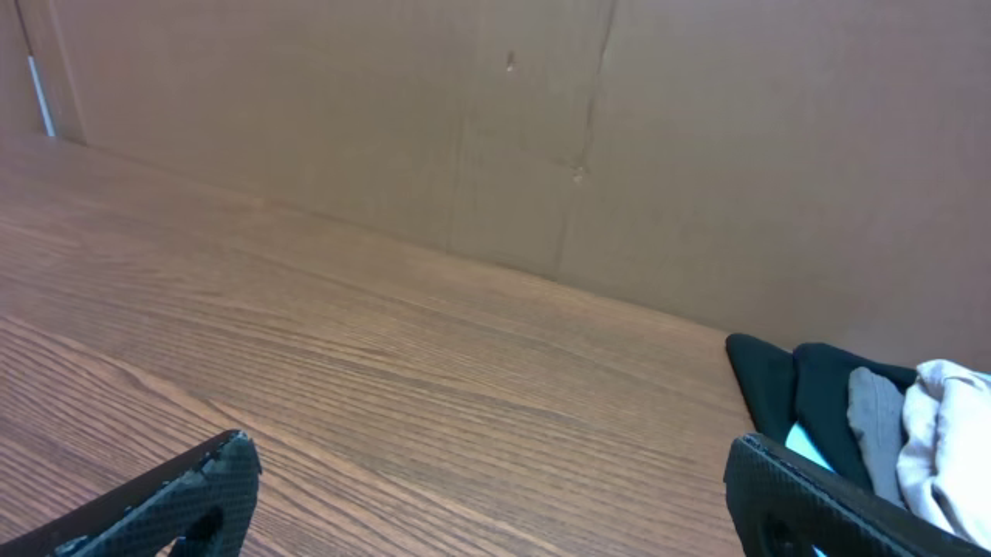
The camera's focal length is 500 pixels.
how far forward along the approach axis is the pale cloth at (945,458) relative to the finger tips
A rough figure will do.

18 centimeters ahead.

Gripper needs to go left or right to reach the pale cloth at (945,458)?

Right, judging by the image.

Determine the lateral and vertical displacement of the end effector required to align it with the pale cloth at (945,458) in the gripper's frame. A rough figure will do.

Go 30 centimeters to the right and 18 centimeters down.

